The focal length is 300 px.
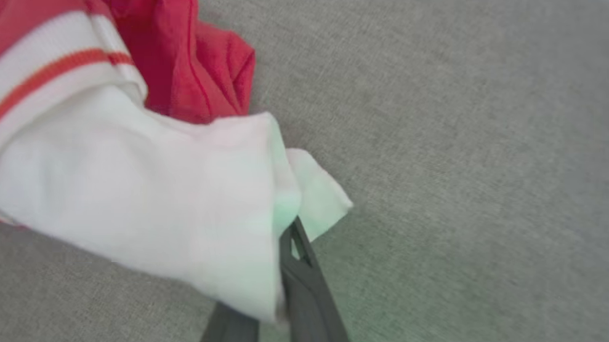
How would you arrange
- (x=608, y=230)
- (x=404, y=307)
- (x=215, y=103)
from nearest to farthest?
(x=215, y=103)
(x=404, y=307)
(x=608, y=230)

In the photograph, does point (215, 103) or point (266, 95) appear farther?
point (266, 95)

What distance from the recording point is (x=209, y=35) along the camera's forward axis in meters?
0.13

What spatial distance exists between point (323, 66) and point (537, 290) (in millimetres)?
144

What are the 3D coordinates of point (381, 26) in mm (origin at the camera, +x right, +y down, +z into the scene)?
(41, -78, 169)

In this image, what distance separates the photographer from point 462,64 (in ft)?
0.56

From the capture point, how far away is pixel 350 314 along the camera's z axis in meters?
0.13

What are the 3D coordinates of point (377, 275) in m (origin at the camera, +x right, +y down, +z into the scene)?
(0.031, 0.046, 0.139)

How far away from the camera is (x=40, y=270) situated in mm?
122

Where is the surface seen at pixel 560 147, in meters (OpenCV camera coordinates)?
(0.130, -0.012, 0.168)

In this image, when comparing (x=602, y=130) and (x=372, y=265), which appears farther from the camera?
(x=602, y=130)

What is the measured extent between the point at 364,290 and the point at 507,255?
6.9cm

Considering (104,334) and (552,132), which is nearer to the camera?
(104,334)

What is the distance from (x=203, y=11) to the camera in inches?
6.12

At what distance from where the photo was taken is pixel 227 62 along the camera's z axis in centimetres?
13.1

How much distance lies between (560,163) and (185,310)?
193mm

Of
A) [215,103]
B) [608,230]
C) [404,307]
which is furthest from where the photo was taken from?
[608,230]

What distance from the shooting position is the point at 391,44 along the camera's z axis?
6.56 inches

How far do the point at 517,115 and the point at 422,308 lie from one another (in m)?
0.11

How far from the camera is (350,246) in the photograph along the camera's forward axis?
5.49 inches

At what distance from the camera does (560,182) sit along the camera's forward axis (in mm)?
163

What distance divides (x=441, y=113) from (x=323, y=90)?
6.0cm
